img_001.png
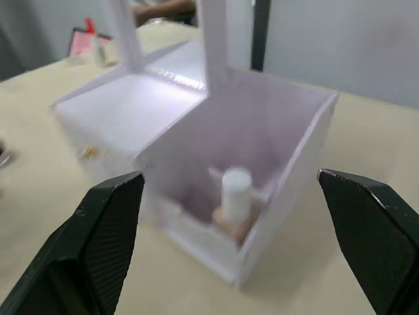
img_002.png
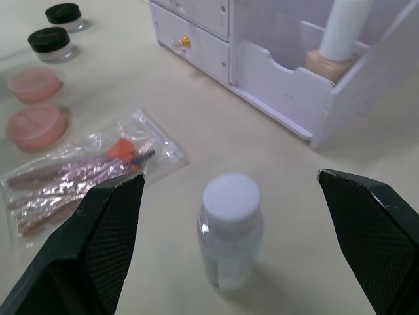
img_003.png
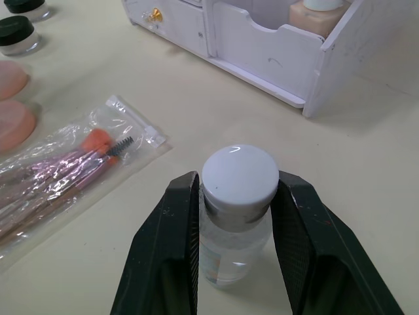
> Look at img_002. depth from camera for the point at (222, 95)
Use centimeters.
The depth is 31 cm.
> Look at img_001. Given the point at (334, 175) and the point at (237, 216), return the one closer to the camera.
Going with the point at (334, 175).
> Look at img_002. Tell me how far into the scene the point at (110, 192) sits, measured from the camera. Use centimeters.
It's roughly 7 cm from the lens.
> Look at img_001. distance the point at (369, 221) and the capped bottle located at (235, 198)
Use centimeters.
About 15 cm apart.
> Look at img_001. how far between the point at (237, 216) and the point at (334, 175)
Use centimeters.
Best guess: 15 cm.
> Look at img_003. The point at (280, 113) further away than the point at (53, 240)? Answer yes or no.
yes
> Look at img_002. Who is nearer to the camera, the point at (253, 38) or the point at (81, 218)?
The point at (81, 218) is in front.
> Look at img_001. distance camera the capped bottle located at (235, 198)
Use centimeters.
22 cm from the camera.
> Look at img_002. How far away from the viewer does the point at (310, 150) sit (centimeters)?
Roughly 25 cm.
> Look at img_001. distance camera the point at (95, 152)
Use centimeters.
I'd say 30 cm.
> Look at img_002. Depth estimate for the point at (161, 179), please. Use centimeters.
23 cm from the camera.
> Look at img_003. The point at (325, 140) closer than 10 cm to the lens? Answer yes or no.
no
